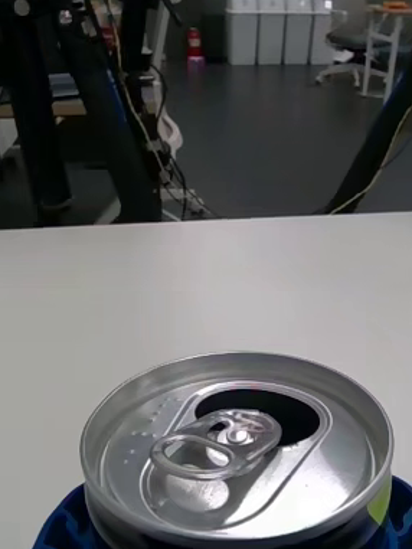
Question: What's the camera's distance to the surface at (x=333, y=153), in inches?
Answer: 138.9 inches

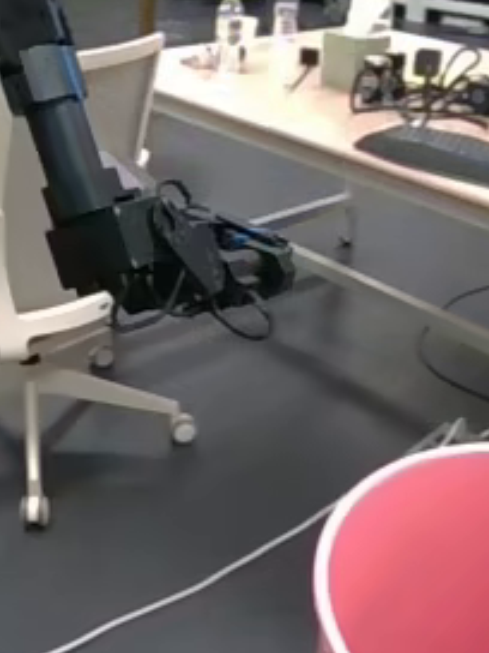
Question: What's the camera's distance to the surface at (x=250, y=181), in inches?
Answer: 155.3 inches

